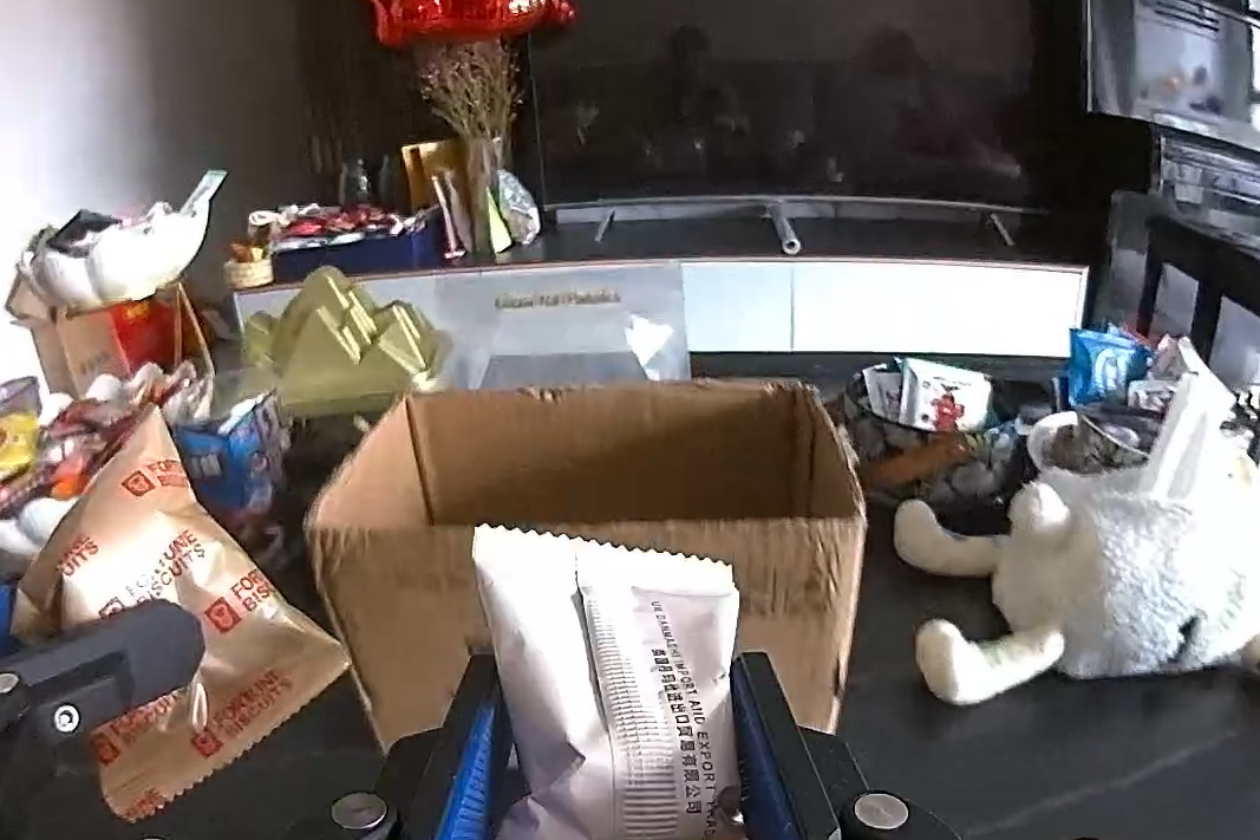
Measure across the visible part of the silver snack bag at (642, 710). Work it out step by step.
Actual size ≈ 3.3 cm
Endpoints: (508, 713), (731, 709)
Apparent size = √((731 − 508)² + (713 − 709)²) = 223 px
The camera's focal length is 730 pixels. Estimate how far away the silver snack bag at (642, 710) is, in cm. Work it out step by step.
Distance from the camera = focal length × actual size / apparent size = 730 × 3.3 / 223 = 10.8 cm
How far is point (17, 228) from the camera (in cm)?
167.9
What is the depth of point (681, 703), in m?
0.104
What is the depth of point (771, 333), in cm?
145.8
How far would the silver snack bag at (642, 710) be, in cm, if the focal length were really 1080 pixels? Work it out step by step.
Distance from the camera = focal length × actual size / apparent size = 1080 × 3.3 / 223 = 16.0 cm
